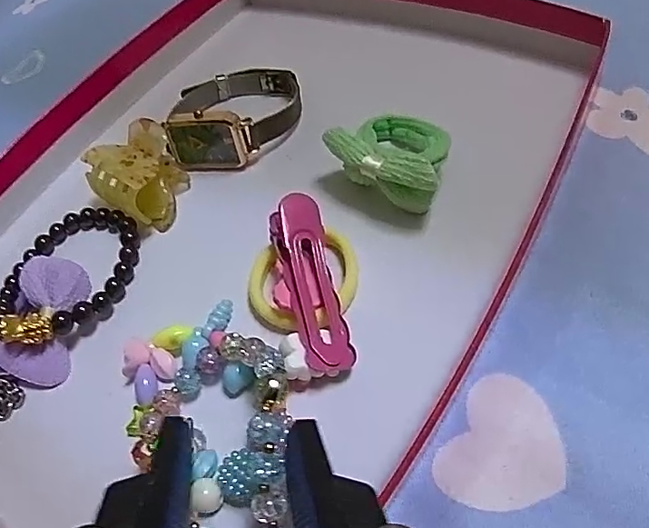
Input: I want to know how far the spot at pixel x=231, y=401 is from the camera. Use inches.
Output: 6.2 in
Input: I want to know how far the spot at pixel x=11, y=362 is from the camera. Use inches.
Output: 6.7 in
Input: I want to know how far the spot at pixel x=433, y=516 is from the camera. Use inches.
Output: 5.2 in
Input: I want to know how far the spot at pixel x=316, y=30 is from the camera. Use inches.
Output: 11.0 in
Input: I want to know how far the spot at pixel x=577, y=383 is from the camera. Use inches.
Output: 5.8 in
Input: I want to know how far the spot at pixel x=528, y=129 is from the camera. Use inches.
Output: 8.2 in
